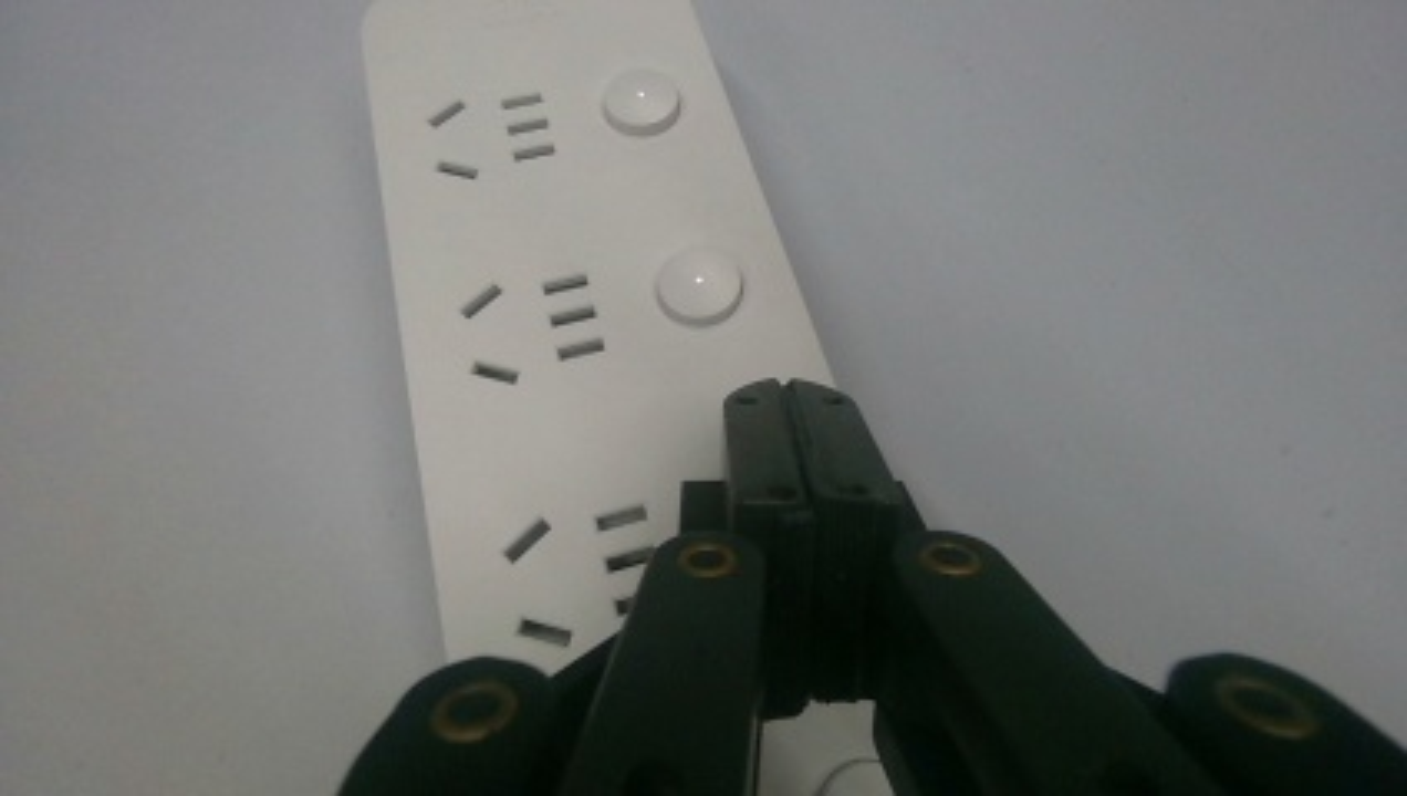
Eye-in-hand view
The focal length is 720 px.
### Does the round button seen at (642, 91) measure more than 0.032 m in width? Format: JSON
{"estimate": false}

### The spot occupied by the power strip seen at (598, 296) is where the round button seen at (642, 91) needs to end up; what move in the camera's left/right, up/down and forward/back directions gets it there? (in m) Use signs: + is right and up and forward. Format: JSON
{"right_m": -0.006, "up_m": -0.041, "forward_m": -0.015}

